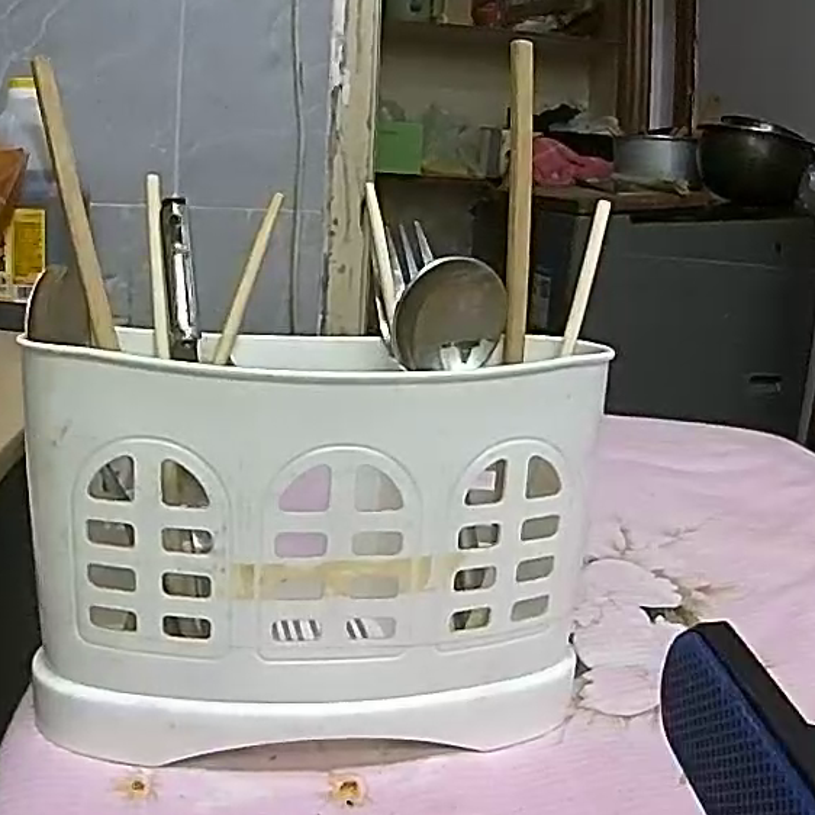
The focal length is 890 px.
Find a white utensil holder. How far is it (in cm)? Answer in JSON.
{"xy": [305, 538], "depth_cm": 24.7}
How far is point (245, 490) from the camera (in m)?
0.243
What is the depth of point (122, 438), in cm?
24.4
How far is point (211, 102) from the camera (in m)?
0.898
